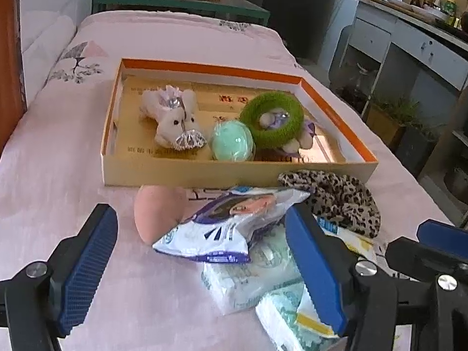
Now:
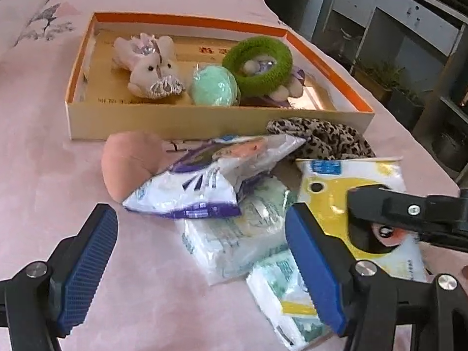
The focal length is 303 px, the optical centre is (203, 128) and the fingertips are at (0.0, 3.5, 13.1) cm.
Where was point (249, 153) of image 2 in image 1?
[261, 209]
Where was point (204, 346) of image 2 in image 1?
out of view
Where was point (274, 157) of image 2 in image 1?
[281, 210]
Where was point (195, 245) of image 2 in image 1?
[212, 282]
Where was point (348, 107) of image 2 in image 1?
[354, 156]
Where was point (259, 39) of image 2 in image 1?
[274, 94]
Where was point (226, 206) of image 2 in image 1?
[239, 255]
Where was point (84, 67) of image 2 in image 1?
[114, 115]
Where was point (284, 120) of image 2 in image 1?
[293, 174]
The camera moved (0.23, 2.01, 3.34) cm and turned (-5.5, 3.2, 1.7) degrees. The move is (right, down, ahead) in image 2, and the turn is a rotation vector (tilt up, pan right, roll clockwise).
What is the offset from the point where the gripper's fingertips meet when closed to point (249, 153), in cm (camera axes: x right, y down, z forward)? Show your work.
Same point in image 1: (261, 209)
Lens distortion: too large to triangulate
Estimated depth ≈ 16.7 cm
Right of the camera = (x − centre x) × depth ÷ focal length = (249 − 203) × 16.7 ÷ 303 = 2.5 cm
Down from the camera = (y − centre y) × depth ÷ focal length = (153 − 128) × 16.7 ÷ 303 = 1.4 cm
From the fingertips = (right, down, depth) − fingertips = (2.5, 1.4, 16.7) − (0.0, 3.5, 13.1) = (2.5, -2.1, 3.6) cm
Would closing now pinch that exact spot? no
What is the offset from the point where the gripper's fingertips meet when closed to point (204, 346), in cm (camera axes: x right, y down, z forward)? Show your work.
Same point in image 1: out of view, so can't triangulate
Estimated depth ≈ 12.0 cm
Right of the camera ≈ 0.1 cm
Down from the camera ≈ 10.6 cm
From the fingertips = (right, down, depth) − fingertips = (0.1, 10.6, 12.0) − (0.0, 3.5, 13.1) = (0.1, 7.1, -1.1) cm
Would closing now pinch that exact spot? no
